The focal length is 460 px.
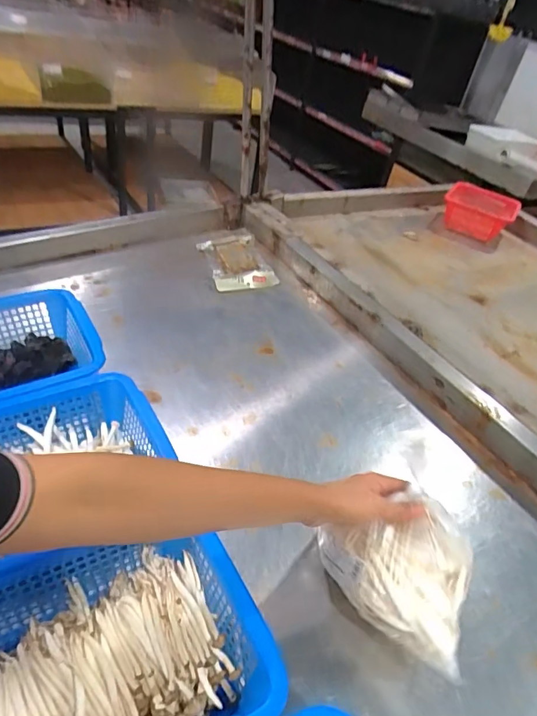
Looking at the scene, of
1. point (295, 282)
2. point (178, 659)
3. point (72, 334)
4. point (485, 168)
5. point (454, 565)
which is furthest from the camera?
point (485, 168)

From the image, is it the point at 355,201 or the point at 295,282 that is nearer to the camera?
the point at 295,282

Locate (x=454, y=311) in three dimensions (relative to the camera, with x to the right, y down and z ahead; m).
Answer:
(0.387, -0.091, 1.001)

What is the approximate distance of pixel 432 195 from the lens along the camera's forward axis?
4.720 feet

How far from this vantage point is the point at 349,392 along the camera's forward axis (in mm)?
757

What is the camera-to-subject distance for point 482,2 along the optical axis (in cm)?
54.5

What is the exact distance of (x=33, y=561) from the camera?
1.326 feet

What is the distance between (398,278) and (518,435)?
510 millimetres

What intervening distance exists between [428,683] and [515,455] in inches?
13.36

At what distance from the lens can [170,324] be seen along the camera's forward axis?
869 millimetres

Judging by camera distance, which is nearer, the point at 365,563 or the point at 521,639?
the point at 365,563

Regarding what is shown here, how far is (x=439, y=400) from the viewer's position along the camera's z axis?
2.430 feet

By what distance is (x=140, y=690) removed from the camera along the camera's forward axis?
36.8 centimetres

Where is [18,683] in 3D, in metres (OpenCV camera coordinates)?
(-0.216, 0.281, 0.361)

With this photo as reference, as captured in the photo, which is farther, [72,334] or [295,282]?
[295,282]

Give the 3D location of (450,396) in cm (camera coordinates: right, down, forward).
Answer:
(27.9, 6.2, 72.4)

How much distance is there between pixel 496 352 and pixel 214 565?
70.1cm

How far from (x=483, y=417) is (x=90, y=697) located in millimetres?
603

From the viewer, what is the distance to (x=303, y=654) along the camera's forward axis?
44.5 cm

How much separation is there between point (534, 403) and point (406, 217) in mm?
759

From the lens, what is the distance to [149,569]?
446 millimetres

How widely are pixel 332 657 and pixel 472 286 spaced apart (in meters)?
0.91

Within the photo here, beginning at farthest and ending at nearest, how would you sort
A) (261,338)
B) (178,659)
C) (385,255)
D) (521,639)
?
(385,255), (261,338), (521,639), (178,659)
